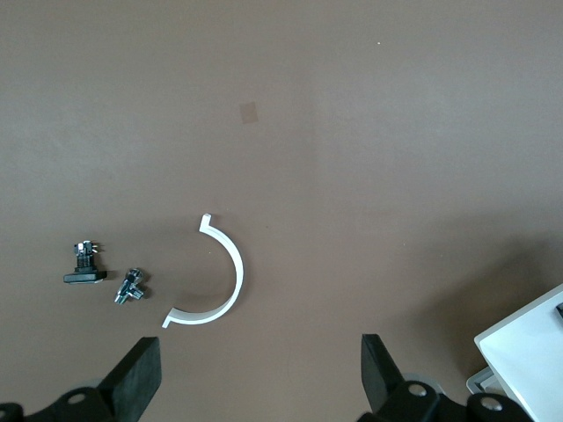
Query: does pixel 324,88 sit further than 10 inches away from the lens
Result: Yes
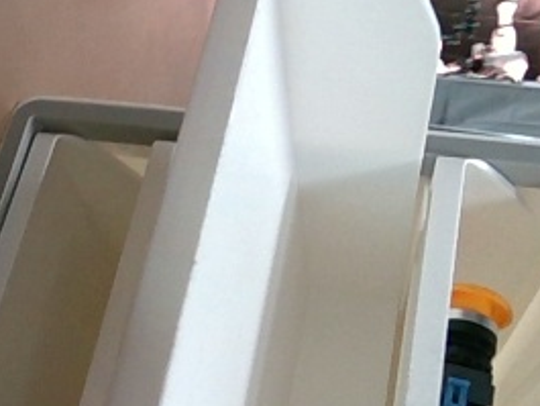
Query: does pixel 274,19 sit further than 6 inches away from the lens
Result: Yes
